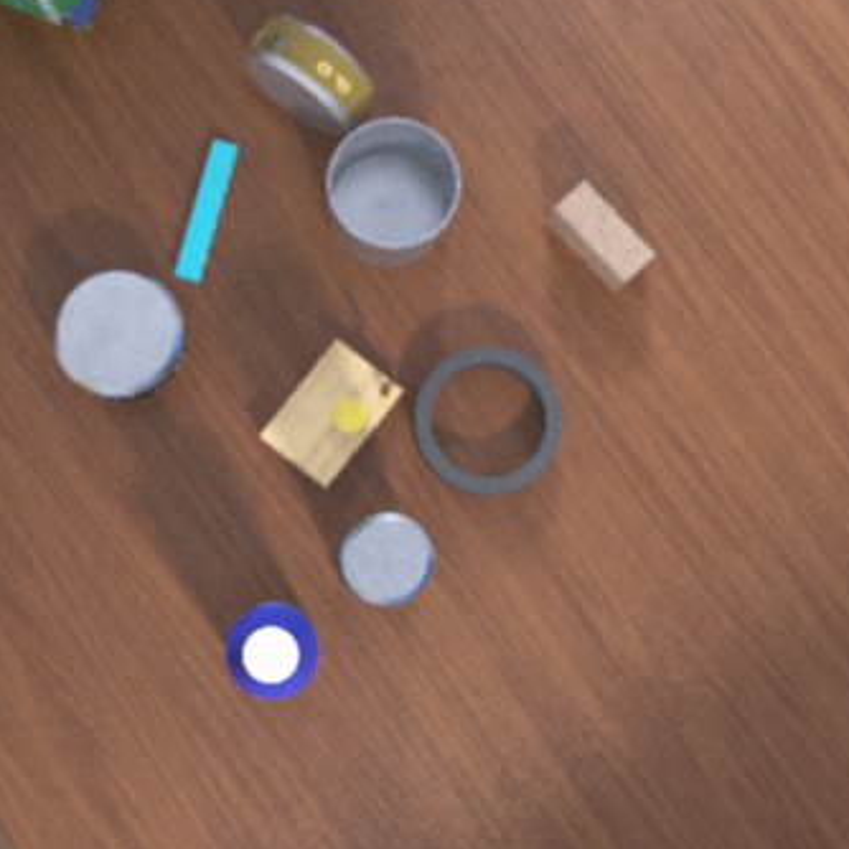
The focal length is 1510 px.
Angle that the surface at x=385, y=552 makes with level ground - 0 degrees
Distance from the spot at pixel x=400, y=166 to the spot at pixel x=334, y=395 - 0.17 meters
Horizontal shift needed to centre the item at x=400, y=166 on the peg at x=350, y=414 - 0.15 meters
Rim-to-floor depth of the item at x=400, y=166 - 0.07 meters
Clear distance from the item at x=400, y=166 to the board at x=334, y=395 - 0.06 meters
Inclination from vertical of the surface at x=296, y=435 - 90 degrees
